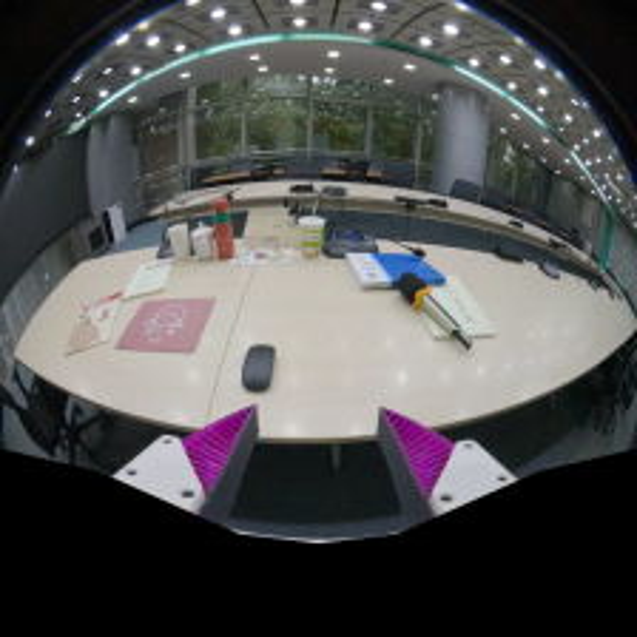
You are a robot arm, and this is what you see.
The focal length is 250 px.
Q: How far from the surface at (197, 402) is the dark mouse seen at (260, 368)?
A: About 0.14 metres
Q: Quick one: depth of the pink sheet?
A: About 0.56 metres
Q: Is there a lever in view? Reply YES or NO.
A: NO
